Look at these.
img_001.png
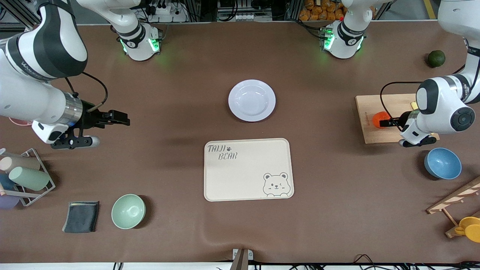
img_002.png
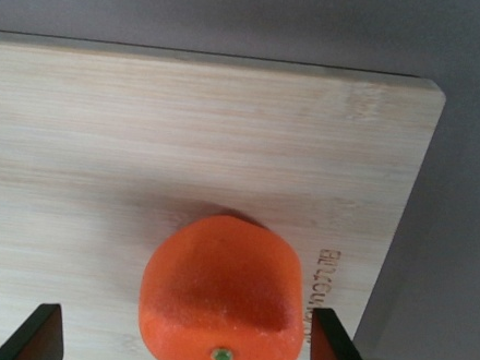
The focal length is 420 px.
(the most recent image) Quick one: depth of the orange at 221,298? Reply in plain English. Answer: Looks like 0.159 meters.
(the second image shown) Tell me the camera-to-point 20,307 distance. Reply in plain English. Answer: Around 0.240 meters.
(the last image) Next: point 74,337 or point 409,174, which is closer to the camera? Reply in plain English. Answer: That's point 409,174.
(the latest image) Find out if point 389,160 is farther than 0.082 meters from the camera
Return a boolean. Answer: true
